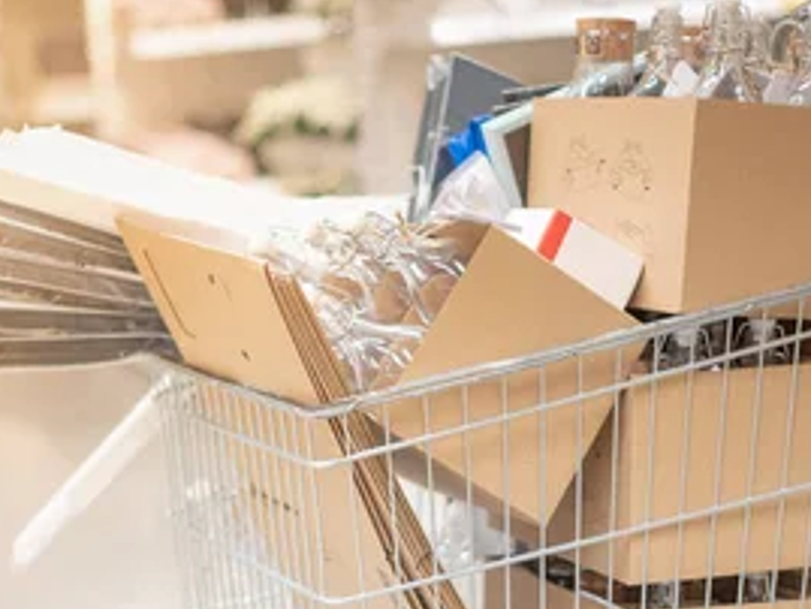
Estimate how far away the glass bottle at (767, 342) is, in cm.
175.1
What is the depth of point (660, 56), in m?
1.789
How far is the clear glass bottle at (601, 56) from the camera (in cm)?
186.8
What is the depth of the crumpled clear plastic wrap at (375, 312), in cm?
175.5
